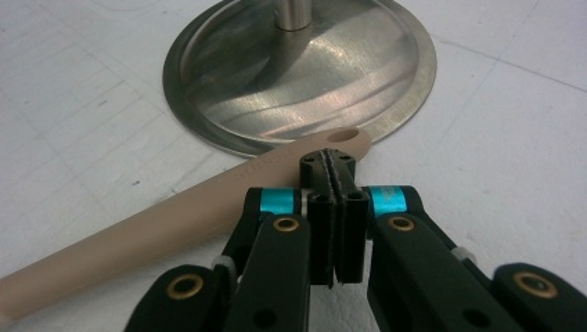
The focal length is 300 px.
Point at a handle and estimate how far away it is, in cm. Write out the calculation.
Location: (137, 234)
Opposite edges: (168, 199), (190, 245)
Size in pixels = √((190 - 168)² + (245 - 199)²) = 51 px
True size ≈ 1.5 cm
Distance = focal length · true size / size in pixels = 300 · 1.5 / 51 = 8.8 cm
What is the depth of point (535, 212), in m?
0.109
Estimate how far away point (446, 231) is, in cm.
10.8
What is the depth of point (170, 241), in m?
0.085
